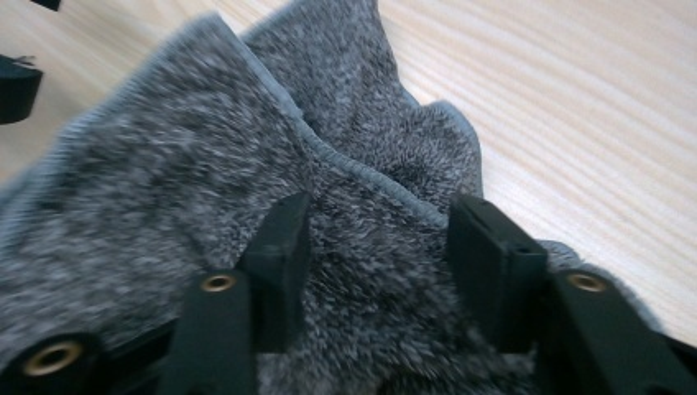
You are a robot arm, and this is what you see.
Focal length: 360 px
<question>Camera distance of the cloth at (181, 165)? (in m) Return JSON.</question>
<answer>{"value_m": 0.13}</answer>
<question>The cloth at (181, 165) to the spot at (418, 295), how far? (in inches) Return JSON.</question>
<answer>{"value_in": 4}</answer>
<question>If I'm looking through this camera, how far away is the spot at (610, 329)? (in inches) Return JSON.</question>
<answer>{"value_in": 2}</answer>
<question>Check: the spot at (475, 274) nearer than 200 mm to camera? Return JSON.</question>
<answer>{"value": true}</answer>
